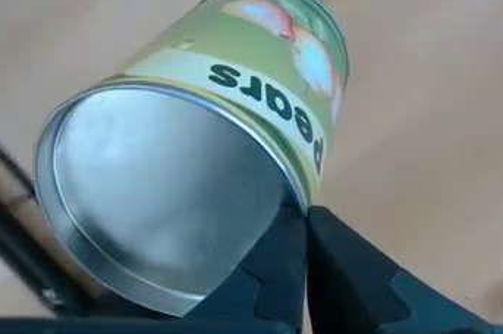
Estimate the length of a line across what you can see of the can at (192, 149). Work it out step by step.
Real size ≈ 11.3 cm
Edge pixels: (70, 253), (338, 27)
Apparent size = √((338 − 70)² + (253 − 27)²) = 351 px
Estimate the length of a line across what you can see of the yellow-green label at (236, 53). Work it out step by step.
Real size ≈ 5.3 cm
Edge pixels: (183, 18), (335, 120)
Apparent size = √((335 − 183)² + (120 − 18)²) = 183 px
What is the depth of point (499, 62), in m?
0.317
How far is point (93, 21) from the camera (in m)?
0.286
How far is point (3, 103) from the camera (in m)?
0.302
